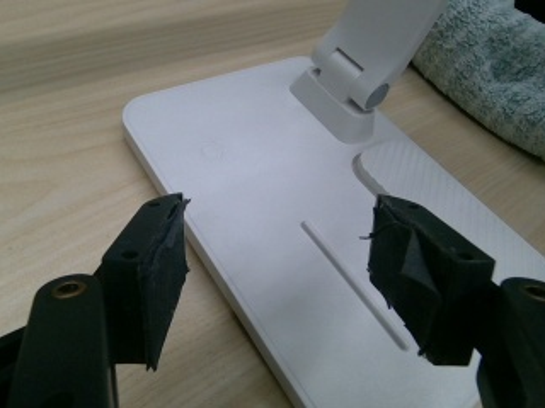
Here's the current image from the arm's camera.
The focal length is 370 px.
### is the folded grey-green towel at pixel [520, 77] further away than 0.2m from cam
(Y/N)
Y

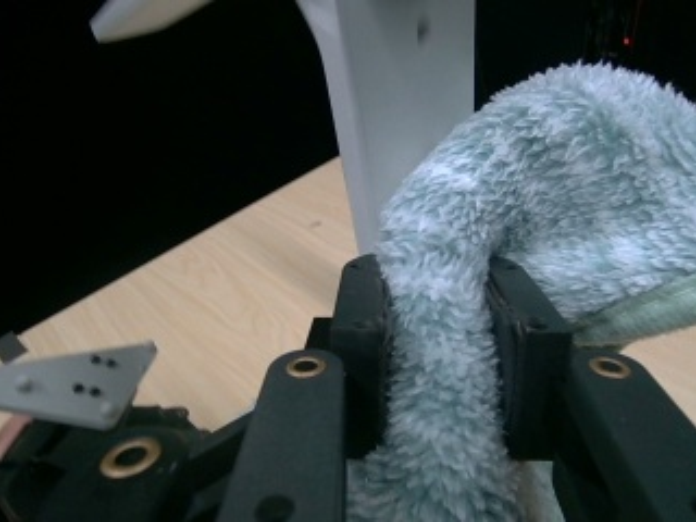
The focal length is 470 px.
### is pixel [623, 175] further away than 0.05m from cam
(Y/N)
Y

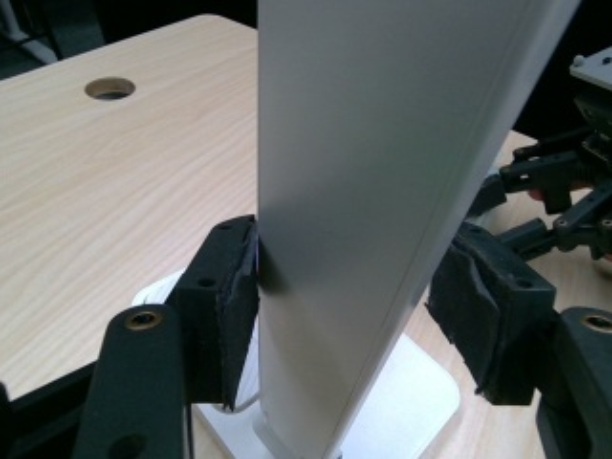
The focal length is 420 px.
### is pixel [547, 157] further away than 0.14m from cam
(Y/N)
Y

